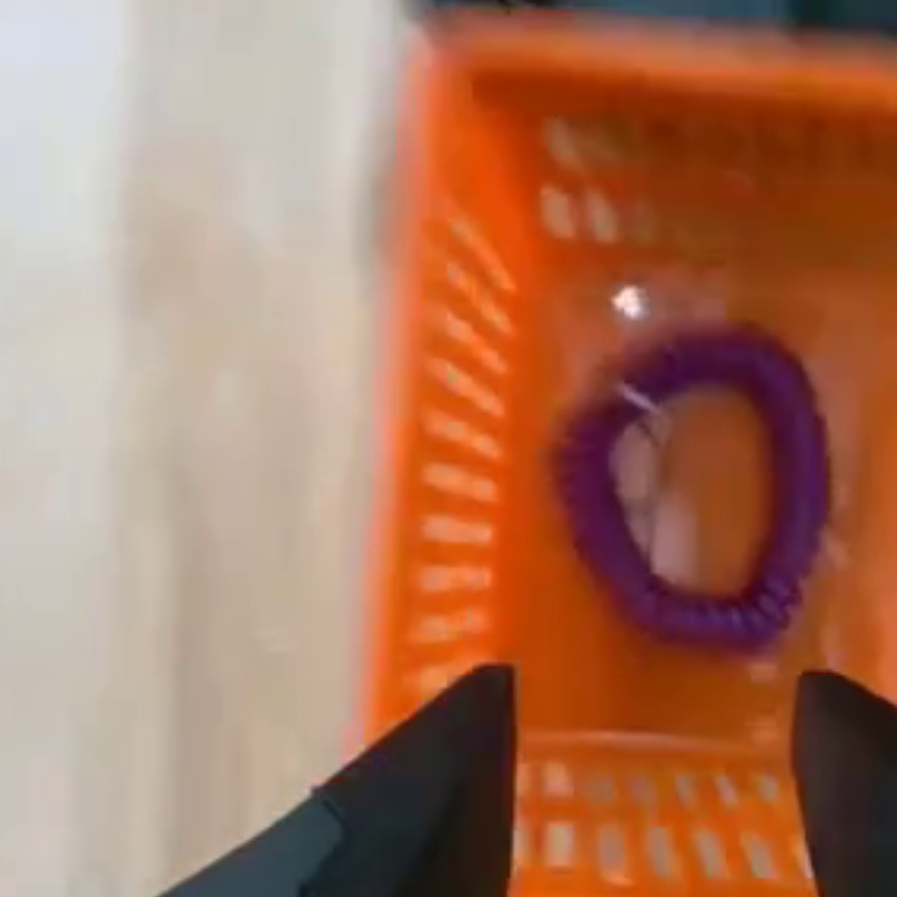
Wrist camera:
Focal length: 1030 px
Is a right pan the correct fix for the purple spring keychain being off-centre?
Yes
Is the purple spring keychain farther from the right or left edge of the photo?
Left
